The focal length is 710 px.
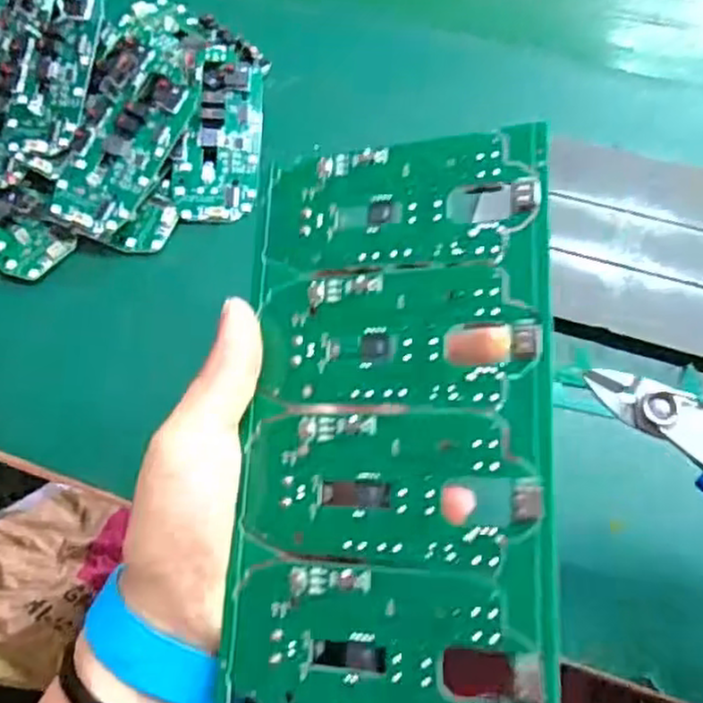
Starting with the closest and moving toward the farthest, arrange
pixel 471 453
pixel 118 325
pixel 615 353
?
pixel 471 453 < pixel 615 353 < pixel 118 325

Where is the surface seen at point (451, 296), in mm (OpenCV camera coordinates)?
(33, -18, 231)

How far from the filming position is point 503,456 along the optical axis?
213 mm

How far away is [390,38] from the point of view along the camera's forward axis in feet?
1.377

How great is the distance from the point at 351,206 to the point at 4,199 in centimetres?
22.3

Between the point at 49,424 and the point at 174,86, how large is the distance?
18.1 cm

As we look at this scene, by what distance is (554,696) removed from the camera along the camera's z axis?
0.196 metres

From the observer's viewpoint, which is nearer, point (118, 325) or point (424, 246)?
point (424, 246)

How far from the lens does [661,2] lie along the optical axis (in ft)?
1.338

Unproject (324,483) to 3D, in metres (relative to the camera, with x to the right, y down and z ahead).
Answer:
(-0.009, 0.043, 0.237)

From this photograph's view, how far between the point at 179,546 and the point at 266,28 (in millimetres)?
307

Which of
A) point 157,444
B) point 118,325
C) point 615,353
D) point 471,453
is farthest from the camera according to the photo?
point 118,325

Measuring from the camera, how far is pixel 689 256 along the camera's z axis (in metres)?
0.330

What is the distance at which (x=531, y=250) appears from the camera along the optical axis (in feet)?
0.728

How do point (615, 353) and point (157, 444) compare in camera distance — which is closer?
point (157, 444)

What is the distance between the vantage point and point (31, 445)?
352 millimetres

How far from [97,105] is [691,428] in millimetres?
314

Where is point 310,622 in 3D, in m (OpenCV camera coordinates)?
(-0.013, 0.086, 0.229)

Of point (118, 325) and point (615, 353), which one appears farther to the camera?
point (118, 325)

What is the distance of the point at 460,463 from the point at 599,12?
1.087 feet

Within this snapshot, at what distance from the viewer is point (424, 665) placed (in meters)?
0.211

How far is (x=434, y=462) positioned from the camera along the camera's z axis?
22.2cm

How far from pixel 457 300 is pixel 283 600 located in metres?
0.113
